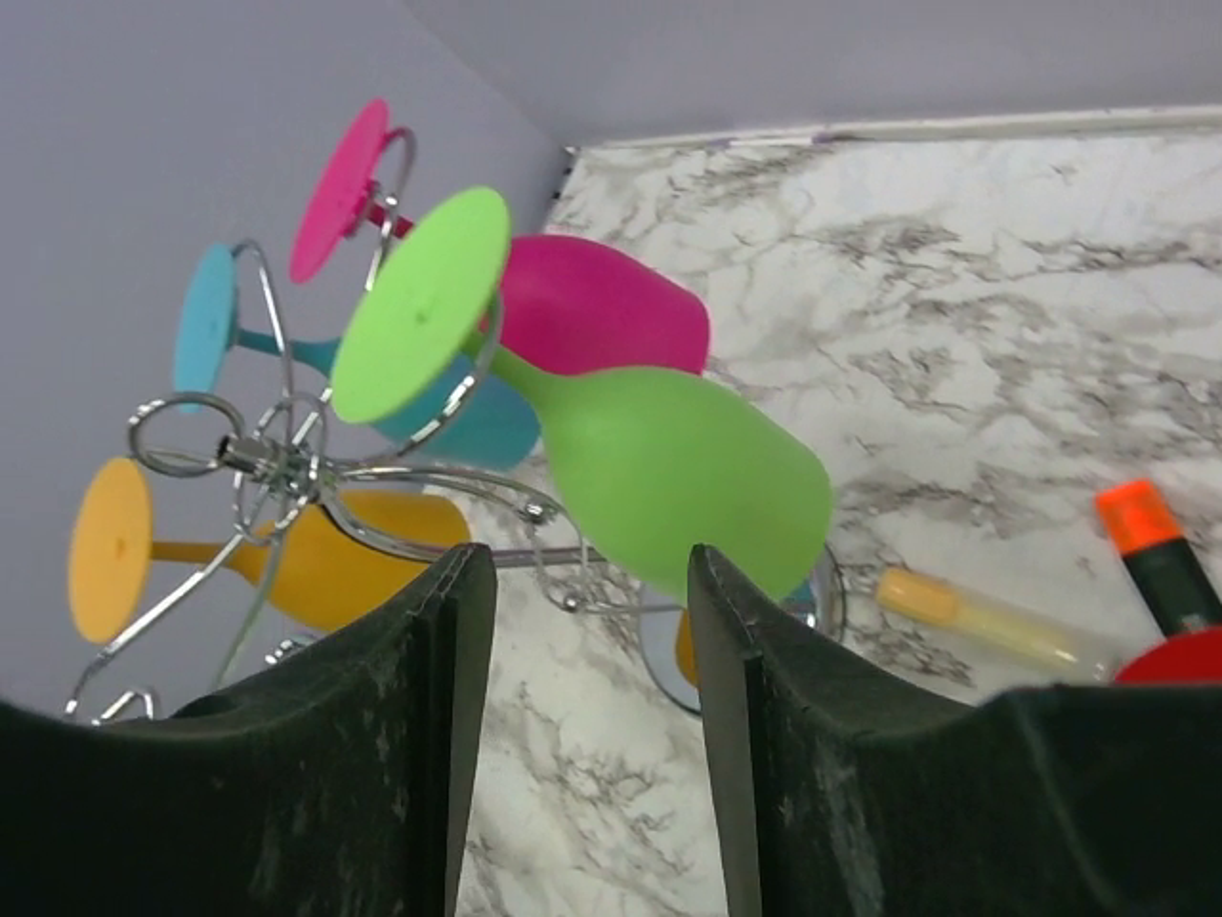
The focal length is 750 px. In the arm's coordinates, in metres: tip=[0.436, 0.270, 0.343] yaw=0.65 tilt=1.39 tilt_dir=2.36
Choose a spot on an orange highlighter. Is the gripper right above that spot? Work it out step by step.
Orange highlighter: at (1165, 568)
Going straight down, the gripper lands at: (1001, 726)
Offset right in the image ≈ 0.089 m
Offset up in the image ≈ 0.059 m
Image right, in the arm's axes = (cos(yaw), sin(yaw)) = (cos(0.65), sin(0.65)) = (0.796, 0.605)
Image up, in the arm's axes = (-sin(yaw), cos(yaw)) = (-0.605, 0.796)
Move = offset right · image right + offset up · image up = 0.089 · (0.796, 0.605) + 0.059 · (-0.605, 0.796) = (0.035, 0.101) m
Target = tip + move = (0.436, 0.270) + (0.035, 0.101) = (0.471, 0.371) m
Length of the move = √(0.035² + 0.101²) = 0.107 m
Lined up (within 0.02 m)? 0.107 ≥ 0.02, so no
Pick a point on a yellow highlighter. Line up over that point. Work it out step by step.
Yellow highlighter: at (1075, 654)
Going straight down, the gripper lands at: (1001, 726)
Offset right in the image ≈ 0.043 m
Offset up in the image ≈ 0.028 m
Image right, in the arm's axes = (cos(yaw), sin(yaw)) = (cos(0.65), sin(0.65)) = (0.796, 0.605)
Image up, in the arm's axes = (-sin(yaw), cos(yaw)) = (-0.605, 0.796)
Move = offset right · image right + offset up · image up = 0.043 · (0.796, 0.605) + 0.028 · (-0.605, 0.796) = (0.017, 0.048) m
Target = tip + move = (0.436, 0.270) + (0.017, 0.048) = (0.453, 0.318) m
Length of the move = √(0.017² + 0.048²) = 0.051 m
Lined up before moving (within 0.02 m)? 0.051 ≥ 0.02, so no
